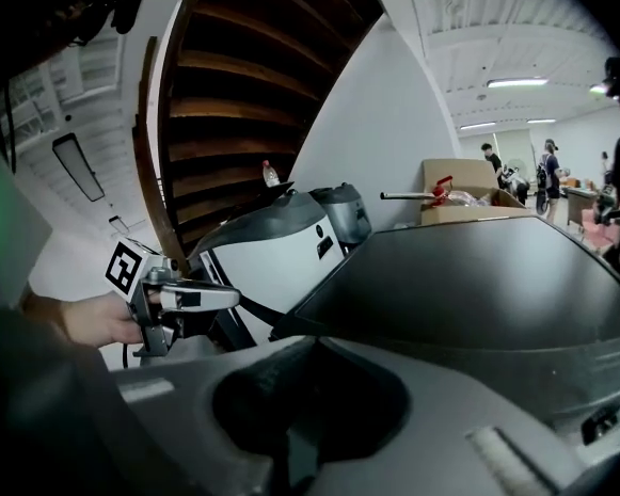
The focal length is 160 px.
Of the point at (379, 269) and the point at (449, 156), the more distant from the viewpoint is the point at (449, 156).
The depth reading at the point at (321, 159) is 153.1 centimetres.
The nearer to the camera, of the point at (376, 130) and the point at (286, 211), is the point at (286, 211).
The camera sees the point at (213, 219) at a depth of 160.3 centimetres.
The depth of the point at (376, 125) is 113.2 centimetres.
